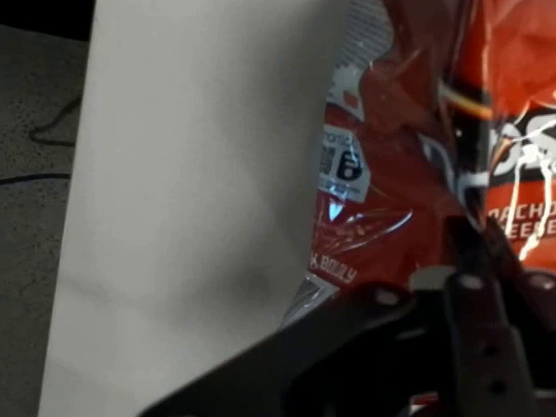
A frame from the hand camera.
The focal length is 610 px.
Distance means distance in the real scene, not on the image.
Input: The spot at x=378, y=210 from the spot at x=7, y=126, distance?
Output: 42.7 inches
Input: Taking depth into account, what's the distance between the spot at x=212, y=237 and the spot at x=286, y=215?
Output: 1.2 inches
Input: Give me the range from the camera to the spot at x=126, y=187.
Output: 9.3 inches
Input: how far away is the spot at x=457, y=386 from the camera in this shot
Output: 3.4 inches
Input: distance camera the spot at x=212, y=237
Output: 9.3 inches
